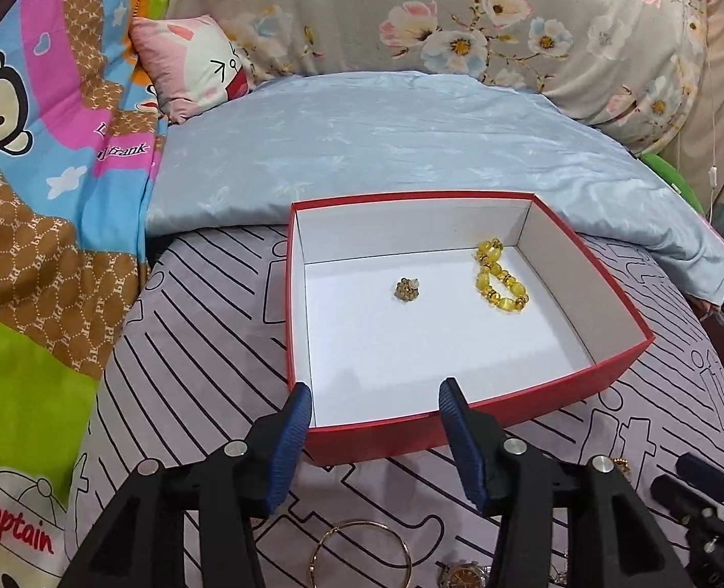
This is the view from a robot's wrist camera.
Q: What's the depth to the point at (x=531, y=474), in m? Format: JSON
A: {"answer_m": 0.059}
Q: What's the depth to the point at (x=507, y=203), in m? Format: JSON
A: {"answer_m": 0.262}
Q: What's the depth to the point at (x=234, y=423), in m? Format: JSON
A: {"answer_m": 0.176}
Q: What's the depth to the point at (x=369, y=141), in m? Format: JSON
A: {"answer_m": 0.411}
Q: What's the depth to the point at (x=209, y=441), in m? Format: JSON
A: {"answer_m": 0.165}
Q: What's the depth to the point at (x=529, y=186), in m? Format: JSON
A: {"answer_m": 0.333}
